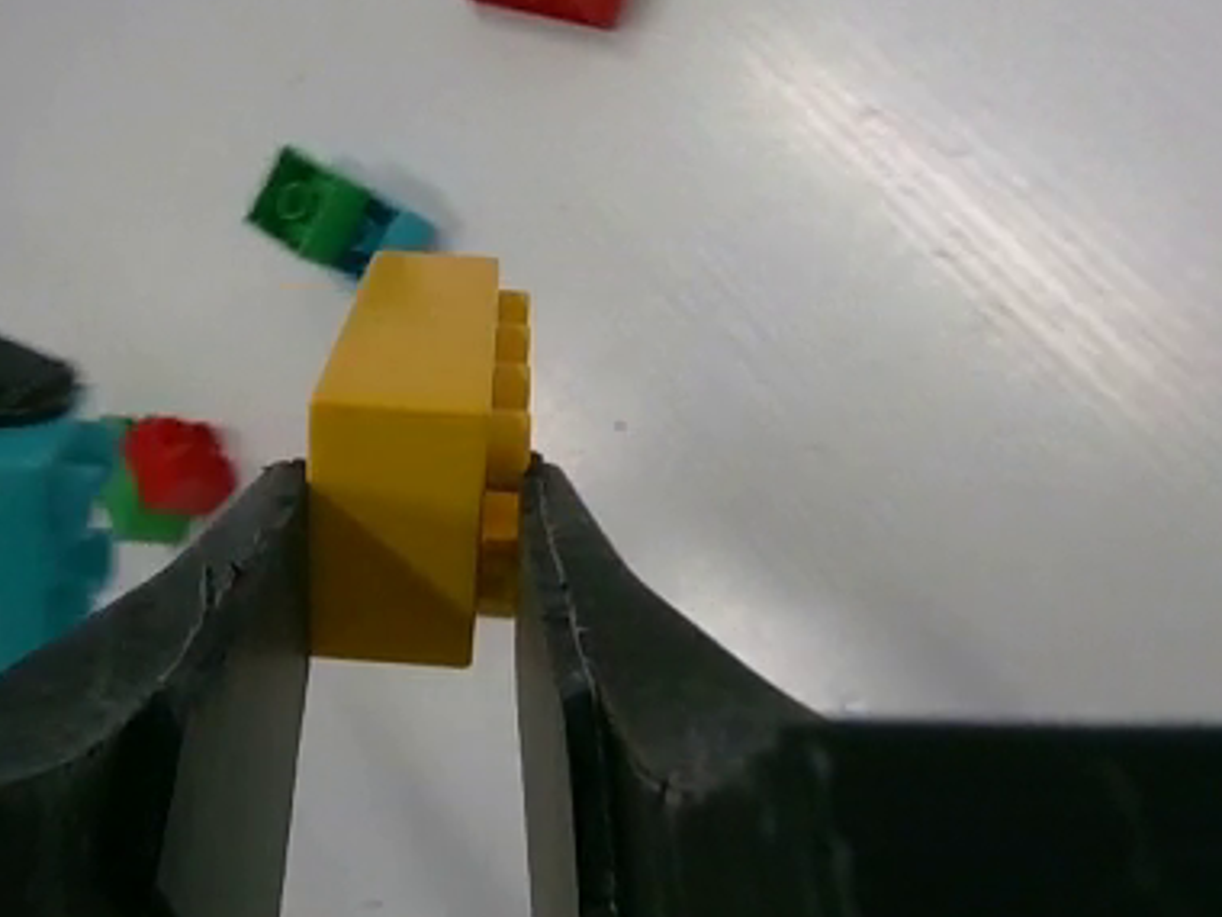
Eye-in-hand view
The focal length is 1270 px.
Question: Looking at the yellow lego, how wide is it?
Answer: 2.4 cm

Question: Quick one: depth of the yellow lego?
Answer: 13.6 cm

